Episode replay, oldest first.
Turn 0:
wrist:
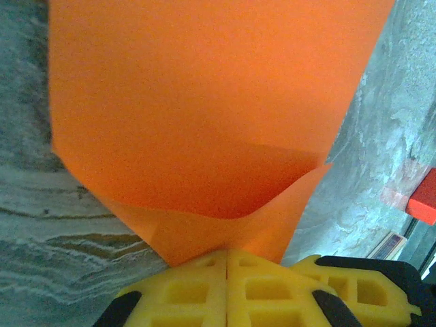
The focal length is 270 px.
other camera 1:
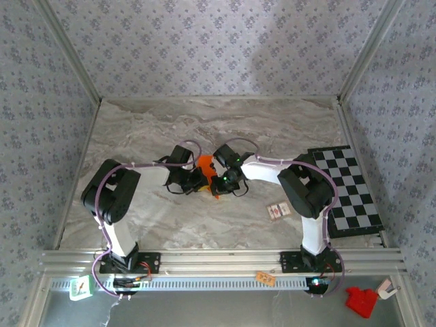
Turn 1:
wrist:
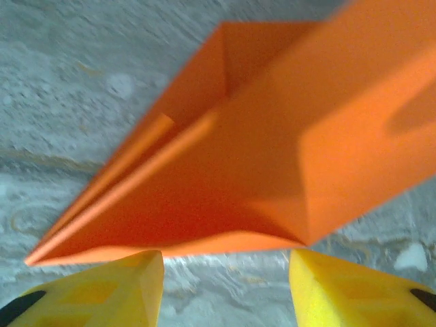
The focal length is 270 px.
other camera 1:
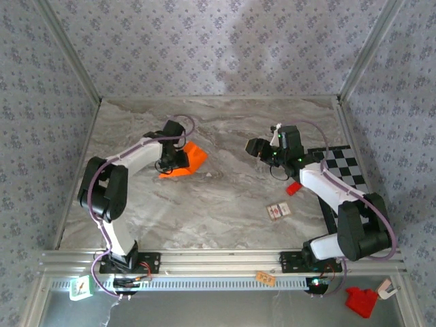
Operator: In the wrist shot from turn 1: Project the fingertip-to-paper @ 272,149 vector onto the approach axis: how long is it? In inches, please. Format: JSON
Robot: {"answer_in": 1.6}
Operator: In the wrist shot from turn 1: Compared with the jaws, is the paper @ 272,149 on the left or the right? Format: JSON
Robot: {"answer": "right"}
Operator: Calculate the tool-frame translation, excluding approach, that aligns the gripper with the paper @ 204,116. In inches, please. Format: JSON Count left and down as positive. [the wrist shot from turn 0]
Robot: {"left_in": 0.2, "down_in": -2.2}
